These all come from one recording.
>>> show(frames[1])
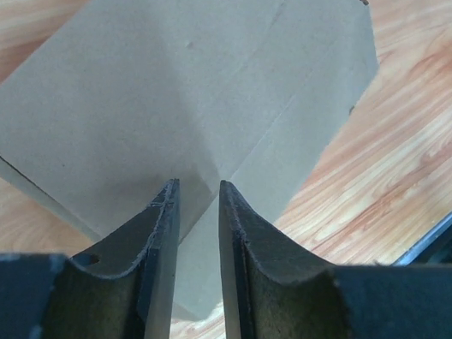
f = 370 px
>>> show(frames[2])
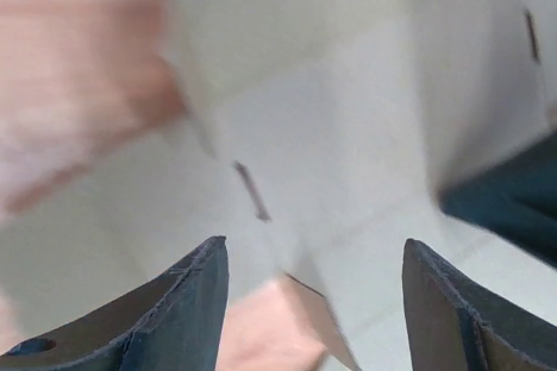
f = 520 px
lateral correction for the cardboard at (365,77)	right
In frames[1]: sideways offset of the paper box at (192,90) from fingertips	0.1 inches to the left
